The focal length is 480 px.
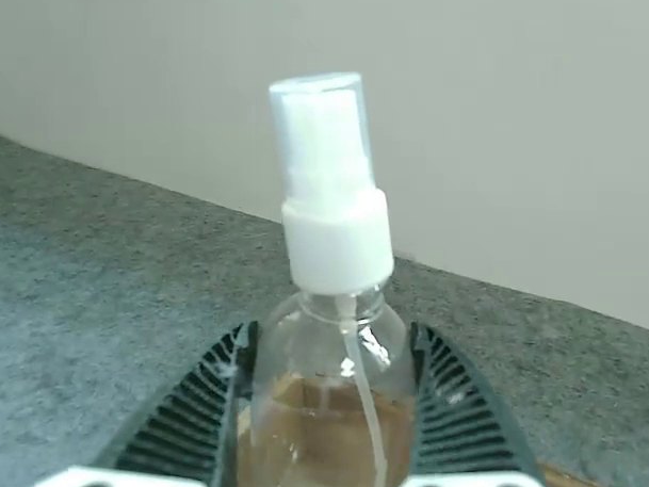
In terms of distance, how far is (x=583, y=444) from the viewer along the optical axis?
0.20m

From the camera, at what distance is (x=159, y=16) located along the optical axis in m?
0.35

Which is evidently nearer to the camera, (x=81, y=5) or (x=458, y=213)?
(x=458, y=213)

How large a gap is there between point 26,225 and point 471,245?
0.31 m

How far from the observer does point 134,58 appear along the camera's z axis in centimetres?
37.3

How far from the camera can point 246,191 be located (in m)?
0.37

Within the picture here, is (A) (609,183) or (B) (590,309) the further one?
(B) (590,309)

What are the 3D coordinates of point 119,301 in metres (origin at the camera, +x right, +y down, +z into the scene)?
(-0.114, 0.032, 0.273)

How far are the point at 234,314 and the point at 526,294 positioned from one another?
17.7 centimetres

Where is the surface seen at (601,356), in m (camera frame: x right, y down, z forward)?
(0.145, 0.059, 0.248)

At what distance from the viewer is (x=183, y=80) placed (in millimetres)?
360

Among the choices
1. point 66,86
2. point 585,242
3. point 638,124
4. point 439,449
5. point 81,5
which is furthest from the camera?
point 66,86

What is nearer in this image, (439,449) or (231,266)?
(439,449)

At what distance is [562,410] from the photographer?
216 millimetres

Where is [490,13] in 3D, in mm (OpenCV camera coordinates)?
(86, -119, 246)

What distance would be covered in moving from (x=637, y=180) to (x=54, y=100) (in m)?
0.46

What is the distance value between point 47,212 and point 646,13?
391 mm

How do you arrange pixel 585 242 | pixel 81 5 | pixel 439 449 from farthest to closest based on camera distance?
pixel 81 5, pixel 585 242, pixel 439 449

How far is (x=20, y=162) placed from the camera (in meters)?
0.45

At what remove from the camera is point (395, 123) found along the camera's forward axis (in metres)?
0.29

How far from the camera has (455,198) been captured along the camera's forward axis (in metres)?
0.30

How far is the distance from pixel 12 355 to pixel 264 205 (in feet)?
0.62
